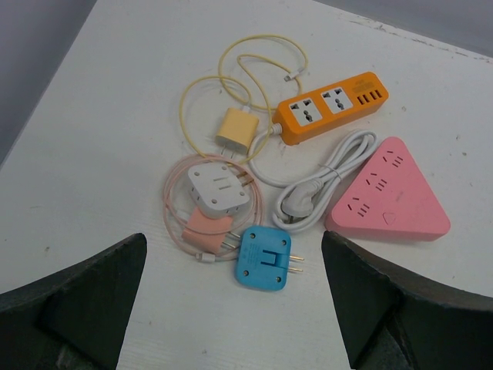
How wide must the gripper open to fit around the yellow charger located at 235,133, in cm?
4.2
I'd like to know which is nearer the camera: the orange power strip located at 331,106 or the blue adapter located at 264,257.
blue adapter
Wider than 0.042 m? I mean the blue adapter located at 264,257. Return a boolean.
true
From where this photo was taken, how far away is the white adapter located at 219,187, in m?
0.320
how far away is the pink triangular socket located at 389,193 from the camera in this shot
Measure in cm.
34.5
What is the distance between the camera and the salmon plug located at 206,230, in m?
0.309
